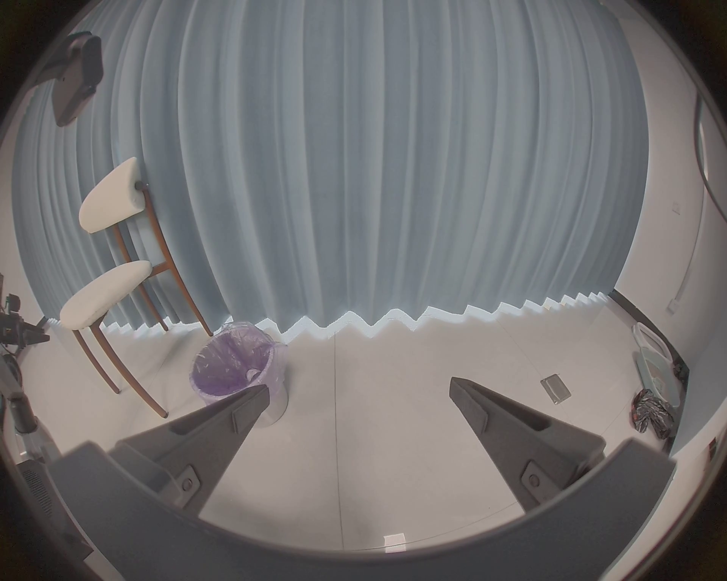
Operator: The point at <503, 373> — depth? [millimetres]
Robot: 589
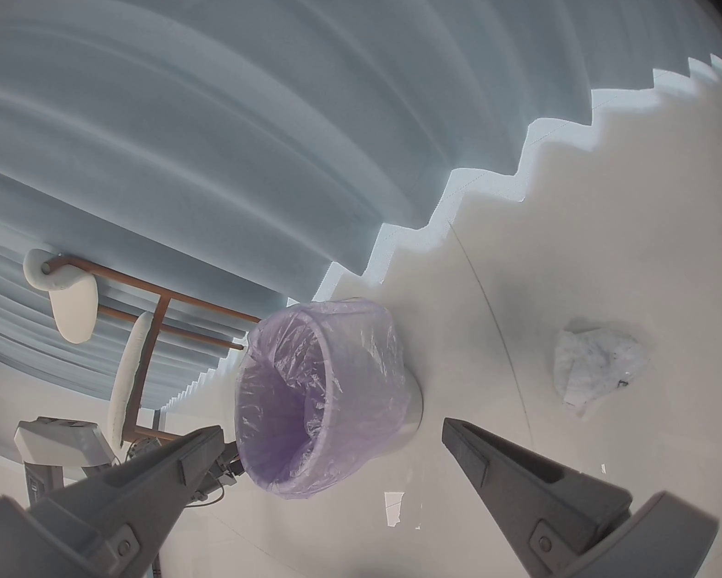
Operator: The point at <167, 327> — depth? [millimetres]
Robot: 716
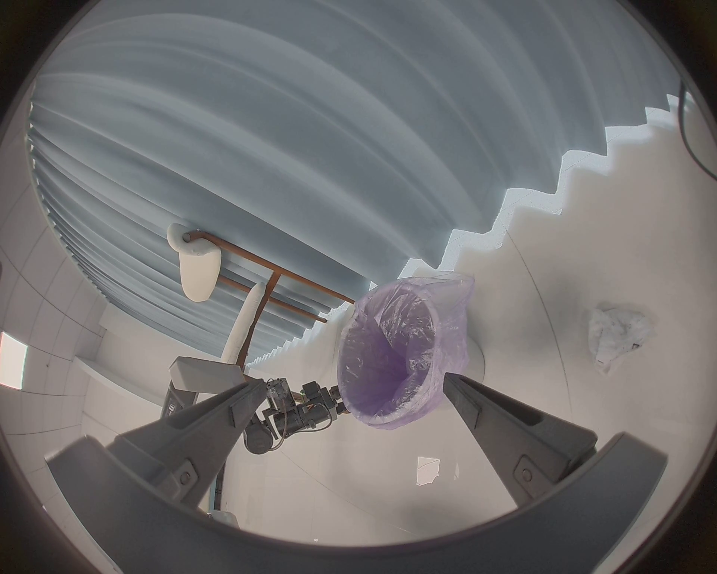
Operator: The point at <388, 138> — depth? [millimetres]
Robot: 347
